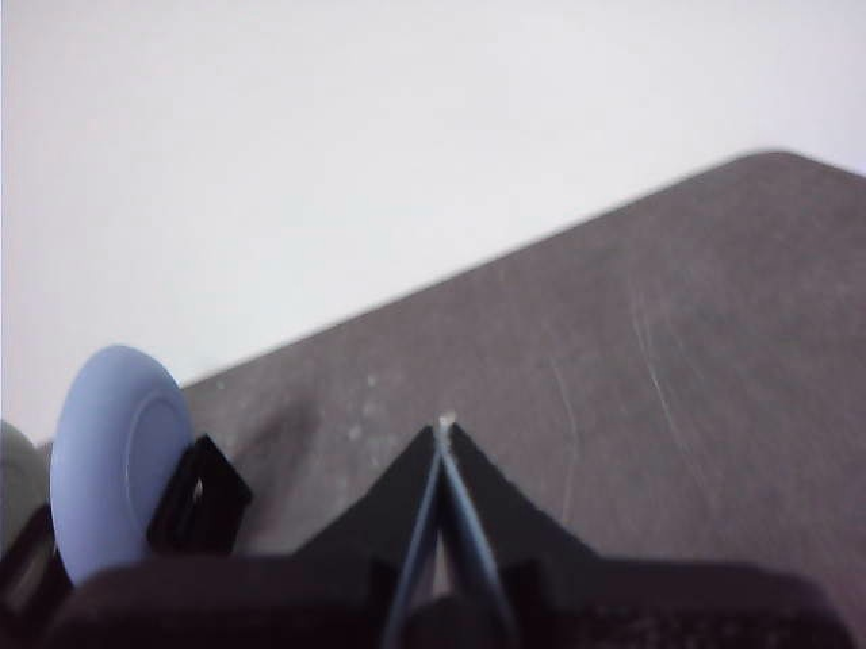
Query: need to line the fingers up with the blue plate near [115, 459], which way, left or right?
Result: left
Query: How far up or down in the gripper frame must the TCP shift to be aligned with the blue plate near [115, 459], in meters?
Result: down 0.160
